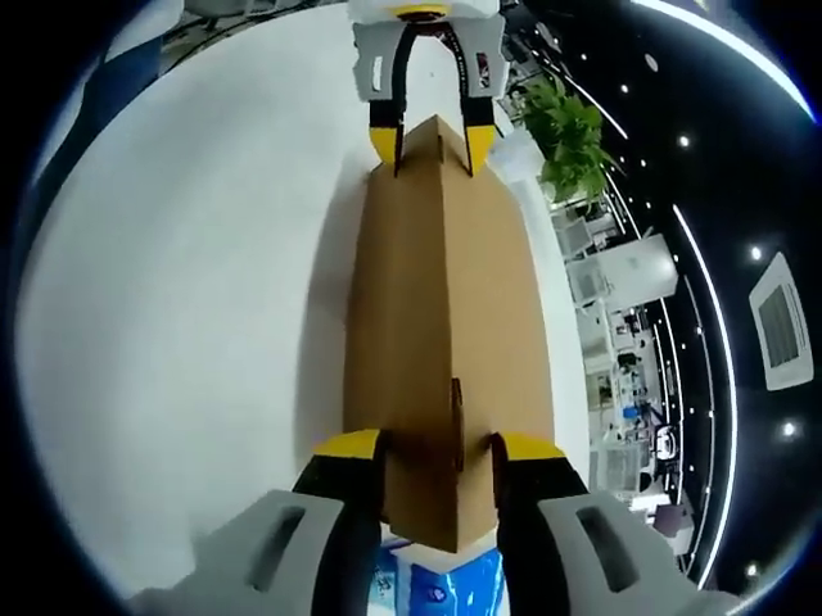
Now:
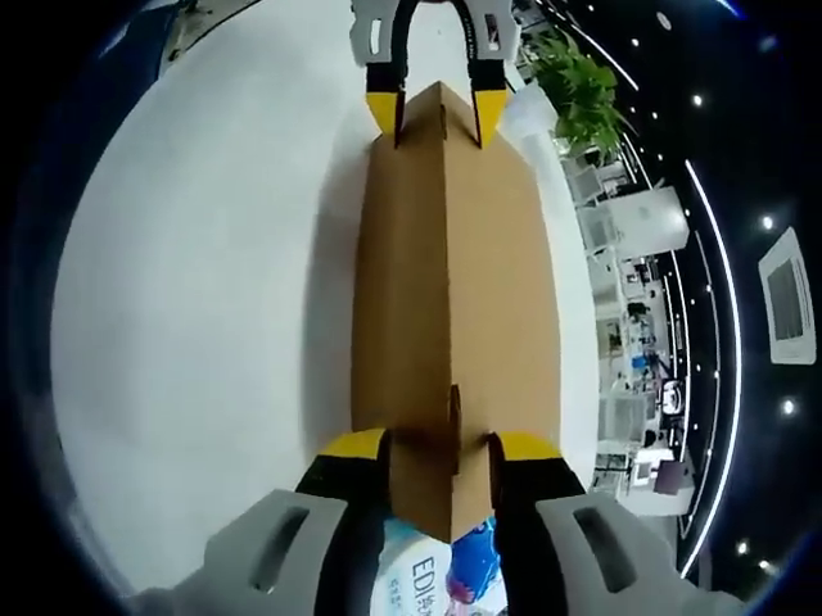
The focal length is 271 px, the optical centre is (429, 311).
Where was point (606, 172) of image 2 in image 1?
[596, 226]
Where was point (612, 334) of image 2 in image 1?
[602, 386]
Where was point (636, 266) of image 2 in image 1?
[625, 317]
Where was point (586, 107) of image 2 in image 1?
[572, 148]
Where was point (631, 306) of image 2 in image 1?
[621, 357]
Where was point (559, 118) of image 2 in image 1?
[546, 161]
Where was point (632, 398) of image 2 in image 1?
[625, 448]
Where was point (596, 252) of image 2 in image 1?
[585, 304]
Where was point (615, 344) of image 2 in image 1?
[606, 396]
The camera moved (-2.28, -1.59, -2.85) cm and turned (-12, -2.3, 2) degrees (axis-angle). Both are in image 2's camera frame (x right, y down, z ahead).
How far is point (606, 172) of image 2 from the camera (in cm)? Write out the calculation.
Match in image 1: (596, 226)
Lens distortion: too large to triangulate
Estimated depth ~ 425.7 cm
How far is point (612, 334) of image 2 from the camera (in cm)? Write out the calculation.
Match in image 1: (602, 386)
Lens distortion: too large to triangulate
Estimated depth ~ 342.7 cm
